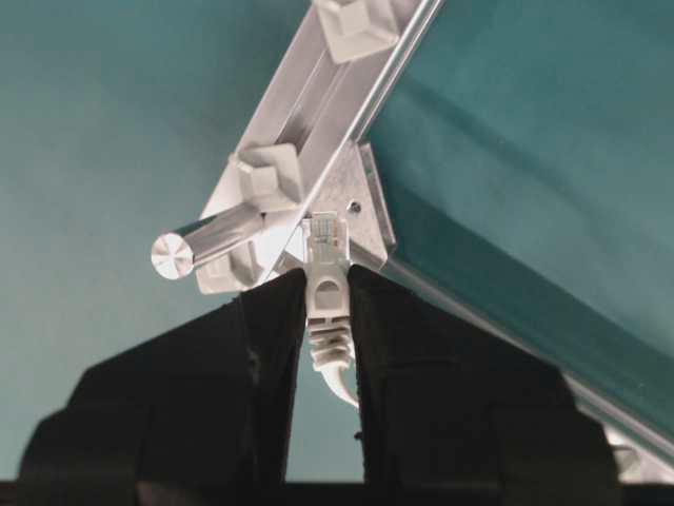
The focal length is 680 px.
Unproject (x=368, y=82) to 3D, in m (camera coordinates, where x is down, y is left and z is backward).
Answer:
(-0.050, -0.010, -0.191)

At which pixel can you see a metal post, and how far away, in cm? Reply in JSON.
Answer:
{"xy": [205, 240], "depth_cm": 17.5}

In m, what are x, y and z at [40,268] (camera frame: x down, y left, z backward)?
(0.002, 0.120, -0.280)

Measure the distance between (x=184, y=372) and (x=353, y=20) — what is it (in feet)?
0.418

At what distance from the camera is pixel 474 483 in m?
0.069

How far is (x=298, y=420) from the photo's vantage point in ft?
0.851

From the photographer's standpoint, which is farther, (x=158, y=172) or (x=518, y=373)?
(x=158, y=172)

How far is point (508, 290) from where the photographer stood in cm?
22.7

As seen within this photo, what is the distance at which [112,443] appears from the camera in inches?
2.81

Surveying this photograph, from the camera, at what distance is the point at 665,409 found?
0.219m

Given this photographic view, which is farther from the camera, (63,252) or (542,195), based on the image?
(63,252)

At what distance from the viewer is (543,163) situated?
0.214 metres

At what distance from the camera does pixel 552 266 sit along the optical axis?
0.221 metres

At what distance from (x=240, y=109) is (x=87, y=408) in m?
0.177

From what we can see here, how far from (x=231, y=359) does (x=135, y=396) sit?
0.014 metres

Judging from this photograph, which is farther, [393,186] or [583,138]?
[393,186]

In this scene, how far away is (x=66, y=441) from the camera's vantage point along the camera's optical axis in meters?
0.071

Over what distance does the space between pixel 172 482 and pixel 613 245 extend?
0.593ft
